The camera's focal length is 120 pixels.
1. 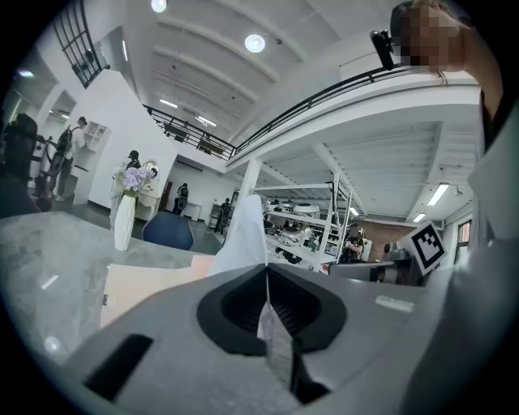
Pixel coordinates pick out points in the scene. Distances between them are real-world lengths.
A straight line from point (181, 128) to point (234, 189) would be 362 cm long.
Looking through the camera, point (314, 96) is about 194 cm away.
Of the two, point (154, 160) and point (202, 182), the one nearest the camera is point (154, 160).
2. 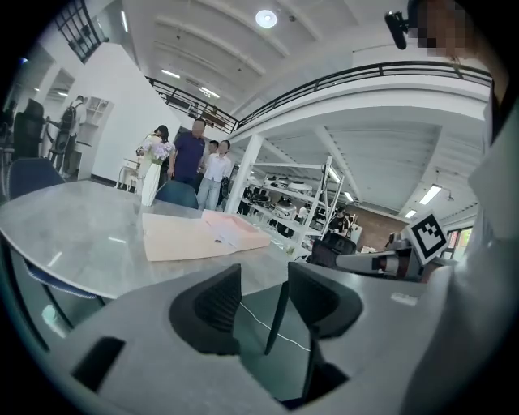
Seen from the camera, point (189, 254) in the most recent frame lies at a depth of 32 cm.
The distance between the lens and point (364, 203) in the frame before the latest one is 406 cm.
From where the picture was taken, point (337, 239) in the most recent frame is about 105 cm away.
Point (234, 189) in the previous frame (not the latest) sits 585 cm from the camera.
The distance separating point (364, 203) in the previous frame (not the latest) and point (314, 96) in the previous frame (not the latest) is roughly 423 cm.
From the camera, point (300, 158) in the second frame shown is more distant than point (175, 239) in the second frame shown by 354 cm.
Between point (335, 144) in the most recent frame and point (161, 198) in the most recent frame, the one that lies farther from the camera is point (335, 144) in the most recent frame.
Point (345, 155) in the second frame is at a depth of 255 cm.
